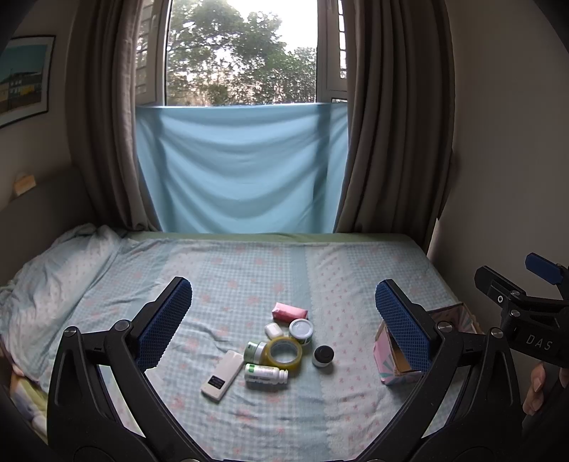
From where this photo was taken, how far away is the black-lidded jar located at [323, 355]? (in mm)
about 482 mm
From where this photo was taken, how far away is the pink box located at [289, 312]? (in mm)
about 621 mm
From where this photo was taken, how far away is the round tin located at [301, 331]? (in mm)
about 550 mm
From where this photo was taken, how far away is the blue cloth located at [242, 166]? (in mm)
about 1137 mm
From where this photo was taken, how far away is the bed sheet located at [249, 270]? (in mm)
about 832 mm
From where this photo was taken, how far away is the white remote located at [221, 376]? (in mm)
about 438 mm
